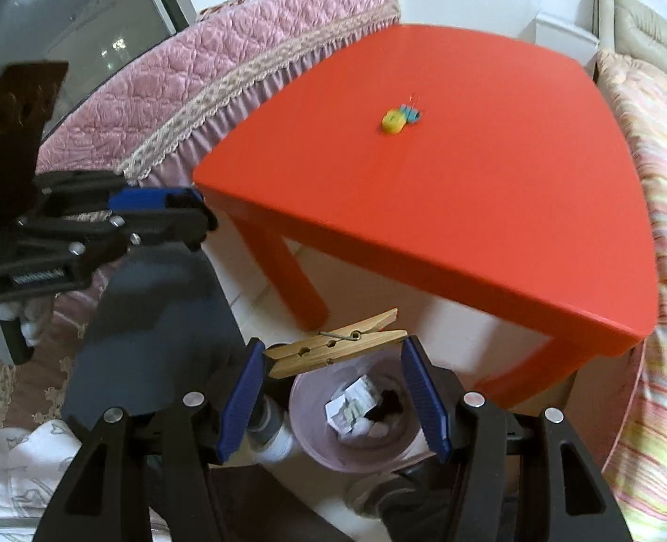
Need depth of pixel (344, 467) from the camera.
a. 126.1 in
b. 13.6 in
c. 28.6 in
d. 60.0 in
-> b. 13.6 in
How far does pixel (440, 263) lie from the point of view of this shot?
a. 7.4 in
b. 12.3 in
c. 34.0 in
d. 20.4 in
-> a. 7.4 in
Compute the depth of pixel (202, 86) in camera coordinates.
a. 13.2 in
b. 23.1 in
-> a. 13.2 in
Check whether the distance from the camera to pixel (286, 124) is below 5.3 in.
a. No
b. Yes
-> a. No
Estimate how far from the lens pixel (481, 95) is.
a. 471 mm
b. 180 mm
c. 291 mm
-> c. 291 mm
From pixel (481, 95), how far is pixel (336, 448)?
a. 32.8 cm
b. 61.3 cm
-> b. 61.3 cm
